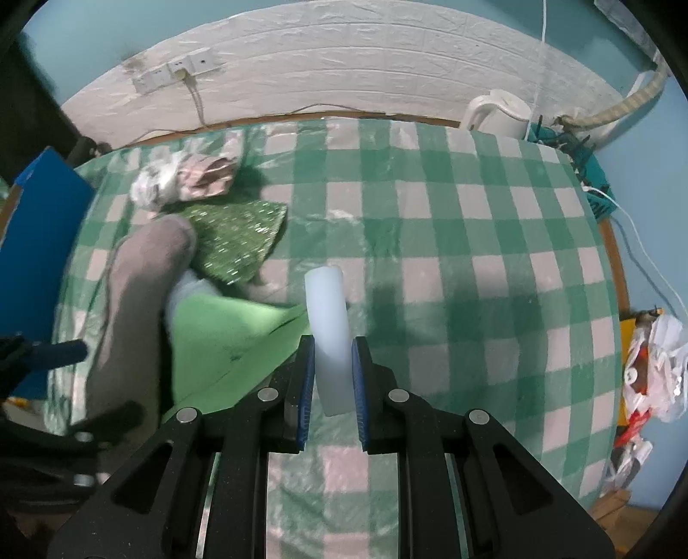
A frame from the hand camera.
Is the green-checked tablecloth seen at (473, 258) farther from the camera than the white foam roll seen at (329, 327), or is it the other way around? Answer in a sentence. Ranking the green-checked tablecloth seen at (473, 258) and the white foam roll seen at (329, 327) by depth, the farther comes out as the green-checked tablecloth.
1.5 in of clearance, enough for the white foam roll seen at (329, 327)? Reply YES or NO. YES
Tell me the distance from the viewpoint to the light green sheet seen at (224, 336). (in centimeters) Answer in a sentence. From the lens, the light green sheet seen at (224, 336) is about 14.6 cm away.
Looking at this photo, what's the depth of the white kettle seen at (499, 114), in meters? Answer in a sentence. The white kettle seen at (499, 114) sits 0.431 m from the camera.
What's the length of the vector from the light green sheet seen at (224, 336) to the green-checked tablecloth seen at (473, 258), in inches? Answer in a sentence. The direct distance between the light green sheet seen at (224, 336) and the green-checked tablecloth seen at (473, 258) works out to 7.5 in.
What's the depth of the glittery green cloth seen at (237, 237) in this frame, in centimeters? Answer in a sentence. From where the picture was taken, the glittery green cloth seen at (237, 237) is about 19.9 cm away.
